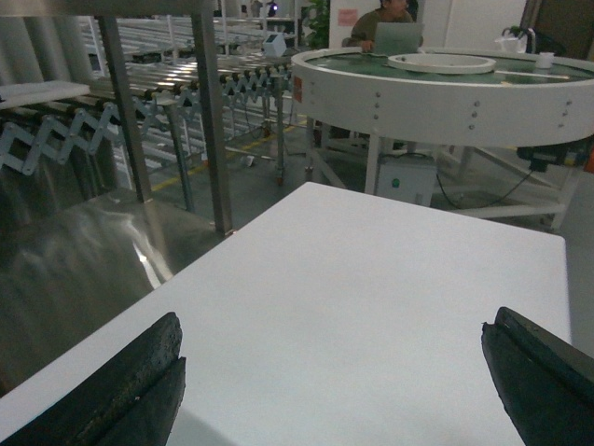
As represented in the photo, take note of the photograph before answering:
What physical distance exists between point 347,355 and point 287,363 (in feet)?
0.220

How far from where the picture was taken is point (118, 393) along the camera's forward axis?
0.076 m

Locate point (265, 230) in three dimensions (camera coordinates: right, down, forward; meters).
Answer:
(-0.055, 0.014, 0.664)

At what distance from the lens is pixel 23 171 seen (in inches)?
48.84

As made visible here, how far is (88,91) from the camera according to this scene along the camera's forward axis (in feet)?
5.072

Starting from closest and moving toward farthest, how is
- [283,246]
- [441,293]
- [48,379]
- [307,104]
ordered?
[48,379] → [441,293] → [283,246] → [307,104]

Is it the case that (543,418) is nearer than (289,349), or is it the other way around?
(543,418)

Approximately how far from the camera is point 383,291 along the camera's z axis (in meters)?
0.515

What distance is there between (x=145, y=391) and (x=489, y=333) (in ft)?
0.302

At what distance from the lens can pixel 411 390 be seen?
374 mm

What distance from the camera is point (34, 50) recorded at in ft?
5.851

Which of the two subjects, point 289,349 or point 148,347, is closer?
point 148,347

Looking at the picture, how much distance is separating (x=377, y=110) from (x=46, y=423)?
1664 mm

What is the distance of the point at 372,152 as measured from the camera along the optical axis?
169.6 centimetres

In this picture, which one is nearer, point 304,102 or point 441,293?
point 441,293

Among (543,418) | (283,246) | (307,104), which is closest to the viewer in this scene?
(543,418)

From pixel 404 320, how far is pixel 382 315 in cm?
2.7

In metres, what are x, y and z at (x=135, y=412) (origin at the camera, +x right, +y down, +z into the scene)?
(-0.035, 0.041, 0.081)

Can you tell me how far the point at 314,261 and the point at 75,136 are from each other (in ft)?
3.945

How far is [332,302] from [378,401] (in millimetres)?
154

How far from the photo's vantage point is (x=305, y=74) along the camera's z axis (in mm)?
1875

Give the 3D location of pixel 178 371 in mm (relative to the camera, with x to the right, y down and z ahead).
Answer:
(-31, 39, 99)

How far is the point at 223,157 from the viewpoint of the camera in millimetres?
1083
